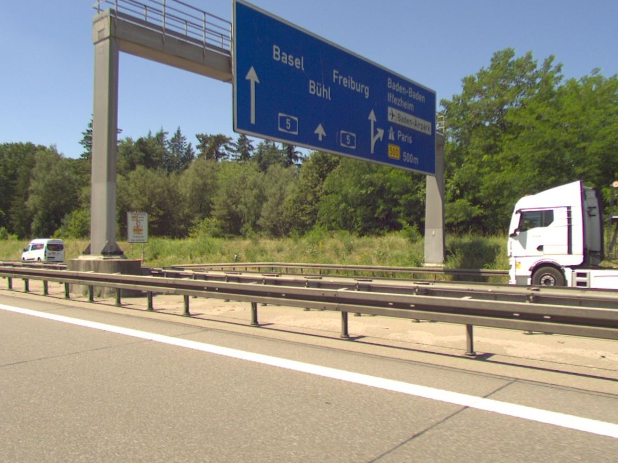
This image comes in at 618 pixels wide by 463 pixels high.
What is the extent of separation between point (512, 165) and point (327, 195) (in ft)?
62.4

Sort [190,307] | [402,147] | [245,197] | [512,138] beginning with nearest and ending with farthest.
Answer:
[190,307] < [402,147] < [512,138] < [245,197]

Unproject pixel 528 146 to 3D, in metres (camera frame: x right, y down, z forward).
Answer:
(17.12, -6.48, 41.44)

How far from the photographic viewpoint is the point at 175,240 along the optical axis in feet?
166

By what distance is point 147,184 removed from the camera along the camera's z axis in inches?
3044

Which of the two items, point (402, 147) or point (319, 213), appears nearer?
point (402, 147)

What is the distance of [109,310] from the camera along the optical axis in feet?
36.9

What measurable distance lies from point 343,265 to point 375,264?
1944 mm

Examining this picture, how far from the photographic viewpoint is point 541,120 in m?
36.5

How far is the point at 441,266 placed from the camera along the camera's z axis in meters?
29.4

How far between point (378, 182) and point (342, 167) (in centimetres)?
1182

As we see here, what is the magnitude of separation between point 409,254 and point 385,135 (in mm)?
8240

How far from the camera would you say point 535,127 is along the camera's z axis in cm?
4083

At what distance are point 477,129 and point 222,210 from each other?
4370 centimetres

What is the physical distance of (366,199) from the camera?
136 feet

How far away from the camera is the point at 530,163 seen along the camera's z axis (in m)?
34.4

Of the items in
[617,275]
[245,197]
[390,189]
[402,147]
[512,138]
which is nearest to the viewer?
[617,275]

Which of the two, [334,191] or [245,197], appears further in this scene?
[245,197]

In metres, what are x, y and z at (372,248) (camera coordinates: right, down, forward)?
(4.16, 1.08, 34.64)

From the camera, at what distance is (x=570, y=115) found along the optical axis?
120 ft

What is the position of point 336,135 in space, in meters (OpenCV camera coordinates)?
(1.13, -3.88, 22.06)

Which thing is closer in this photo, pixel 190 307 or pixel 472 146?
pixel 190 307

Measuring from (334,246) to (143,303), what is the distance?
23.3m
